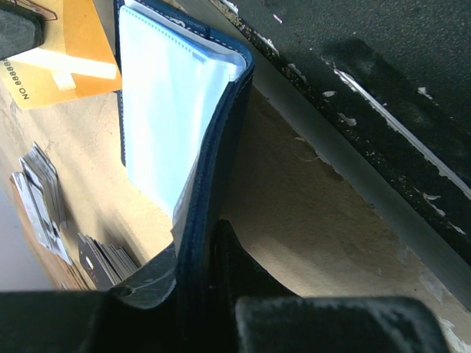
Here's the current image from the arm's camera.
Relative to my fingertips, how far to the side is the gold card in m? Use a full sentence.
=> The lateral offset of the gold card from the gripper fingertips is 0.067 m left.
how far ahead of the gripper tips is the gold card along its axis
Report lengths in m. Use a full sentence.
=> The forward distance from the fingertips along the gripper's axis to the gold card is 0.053 m.
